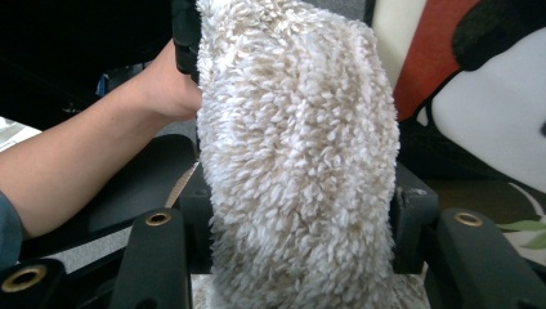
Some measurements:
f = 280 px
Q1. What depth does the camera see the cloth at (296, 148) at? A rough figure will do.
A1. about 7 centimetres

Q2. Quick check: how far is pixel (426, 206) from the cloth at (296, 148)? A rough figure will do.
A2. about 4 centimetres

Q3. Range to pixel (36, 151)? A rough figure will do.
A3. about 26 centimetres

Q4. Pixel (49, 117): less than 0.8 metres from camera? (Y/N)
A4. N

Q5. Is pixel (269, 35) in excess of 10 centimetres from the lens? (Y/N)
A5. N

